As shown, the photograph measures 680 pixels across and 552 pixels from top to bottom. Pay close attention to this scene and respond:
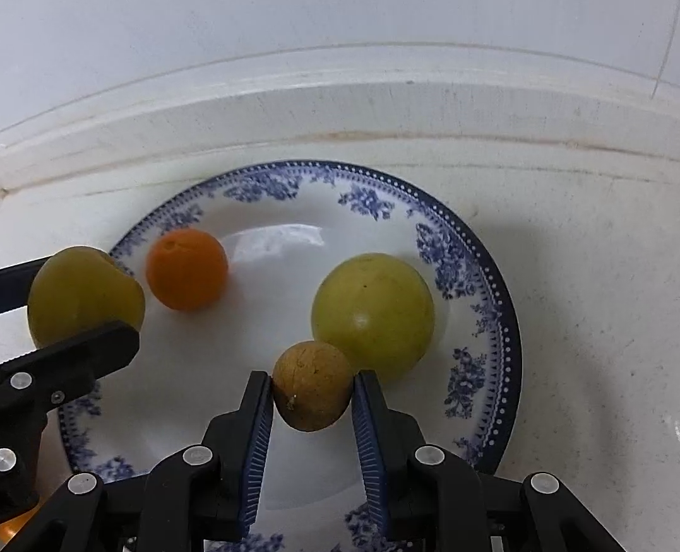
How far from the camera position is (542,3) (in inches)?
6.46

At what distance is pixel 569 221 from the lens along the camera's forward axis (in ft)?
0.648

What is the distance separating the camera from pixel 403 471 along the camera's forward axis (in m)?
0.072

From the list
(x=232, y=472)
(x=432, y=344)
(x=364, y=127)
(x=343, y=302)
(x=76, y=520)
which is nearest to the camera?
(x=76, y=520)

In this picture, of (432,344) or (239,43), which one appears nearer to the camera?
(432,344)

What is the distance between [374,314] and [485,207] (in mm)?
116

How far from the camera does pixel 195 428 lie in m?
0.148

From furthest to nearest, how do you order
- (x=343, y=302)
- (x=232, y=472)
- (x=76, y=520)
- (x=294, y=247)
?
(x=294, y=247)
(x=343, y=302)
(x=232, y=472)
(x=76, y=520)

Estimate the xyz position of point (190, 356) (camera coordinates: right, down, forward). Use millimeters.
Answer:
(-68, 37, 167)

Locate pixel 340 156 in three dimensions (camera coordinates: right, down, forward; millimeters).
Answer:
(1, -76, 240)

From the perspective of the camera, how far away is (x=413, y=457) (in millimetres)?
75

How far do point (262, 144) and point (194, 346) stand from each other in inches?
5.83

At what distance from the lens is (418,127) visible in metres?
0.236

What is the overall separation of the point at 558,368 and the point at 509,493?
0.106 m

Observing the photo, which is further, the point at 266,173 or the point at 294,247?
the point at 266,173

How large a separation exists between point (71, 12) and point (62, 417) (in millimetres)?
245

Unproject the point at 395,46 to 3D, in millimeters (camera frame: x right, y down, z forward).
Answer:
(35, -137, 203)

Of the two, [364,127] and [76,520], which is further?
[364,127]

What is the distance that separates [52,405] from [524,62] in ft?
0.947

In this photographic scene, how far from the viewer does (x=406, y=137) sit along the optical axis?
0.243 meters

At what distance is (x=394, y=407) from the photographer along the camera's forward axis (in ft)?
0.482

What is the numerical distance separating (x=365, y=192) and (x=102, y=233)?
17.4cm

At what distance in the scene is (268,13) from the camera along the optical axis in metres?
0.185
